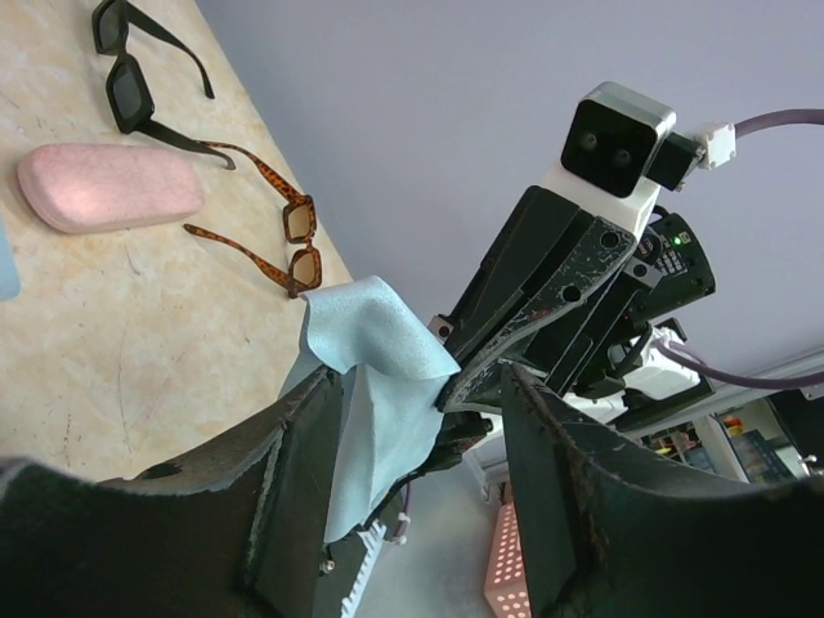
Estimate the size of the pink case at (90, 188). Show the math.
Real span ≈ 14.8 cm
Edges: (22, 188), (202, 188)
Span in the image = 202 - 22 = 180 px
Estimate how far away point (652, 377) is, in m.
0.48
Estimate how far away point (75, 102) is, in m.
0.41
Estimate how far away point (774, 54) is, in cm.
59.4
